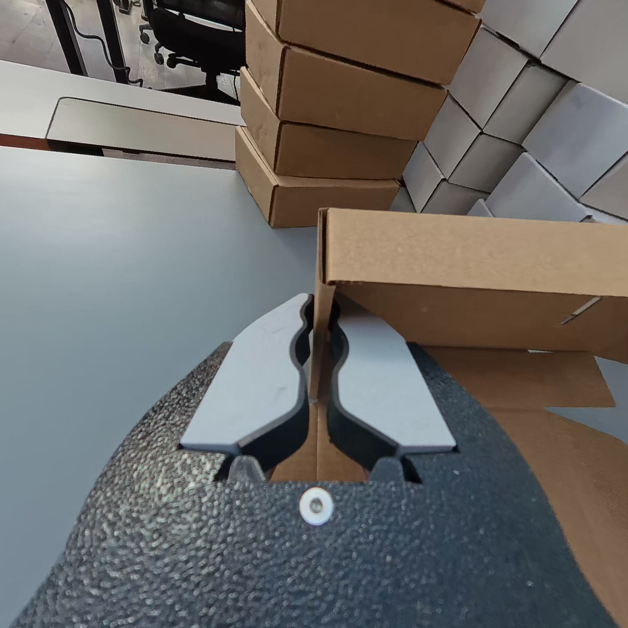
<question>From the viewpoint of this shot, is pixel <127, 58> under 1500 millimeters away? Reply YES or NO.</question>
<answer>NO</answer>
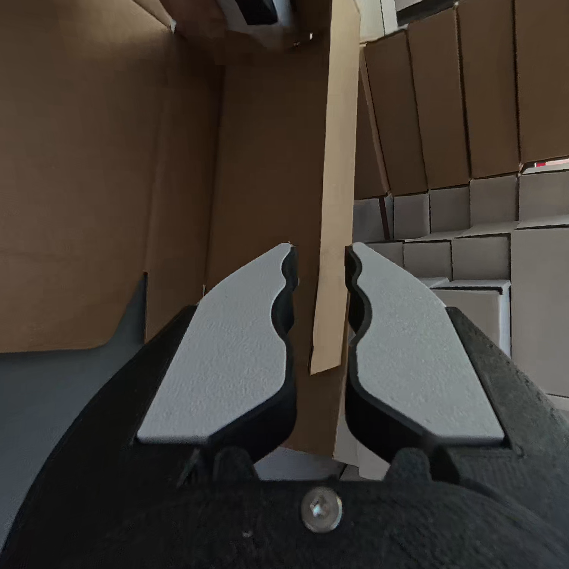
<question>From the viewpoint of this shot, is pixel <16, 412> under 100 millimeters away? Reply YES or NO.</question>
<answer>NO</answer>
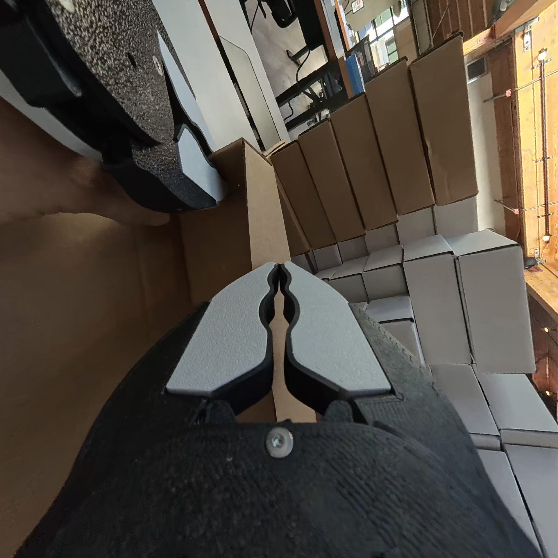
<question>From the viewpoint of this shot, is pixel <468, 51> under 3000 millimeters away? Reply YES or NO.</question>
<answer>NO</answer>
